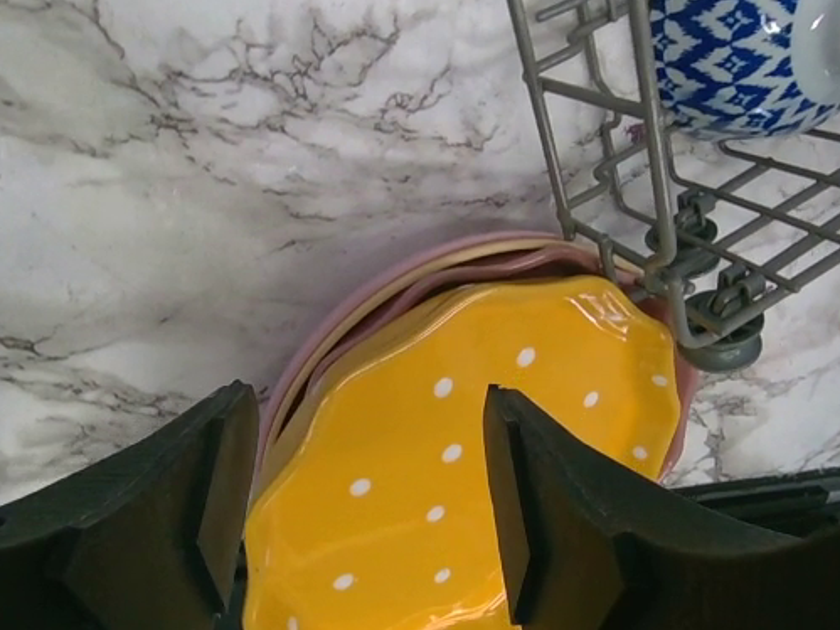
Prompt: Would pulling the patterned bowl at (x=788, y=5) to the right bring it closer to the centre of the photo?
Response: no

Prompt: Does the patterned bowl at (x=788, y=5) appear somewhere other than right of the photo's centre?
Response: no

